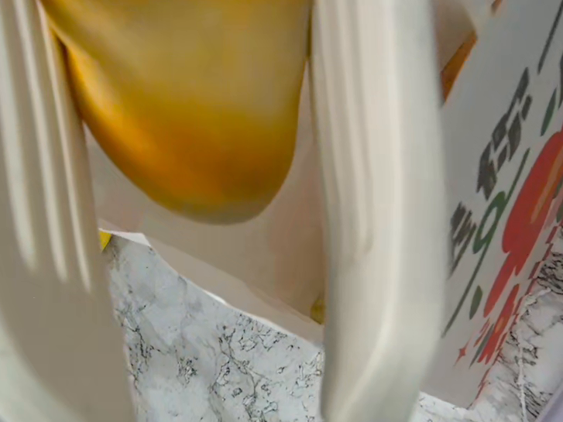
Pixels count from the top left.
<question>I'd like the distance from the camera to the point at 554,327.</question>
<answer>Approximately 32.2 centimetres.</answer>
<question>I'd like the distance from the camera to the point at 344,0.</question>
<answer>Approximately 6.6 centimetres.</answer>
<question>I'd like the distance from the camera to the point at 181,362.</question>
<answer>Approximately 43.0 centimetres.</answer>
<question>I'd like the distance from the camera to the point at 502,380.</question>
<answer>Approximately 32.3 centimetres.</answer>
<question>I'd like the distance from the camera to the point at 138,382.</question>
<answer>Approximately 44.2 centimetres.</answer>
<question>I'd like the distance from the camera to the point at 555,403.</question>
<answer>Approximately 30.3 centimetres.</answer>
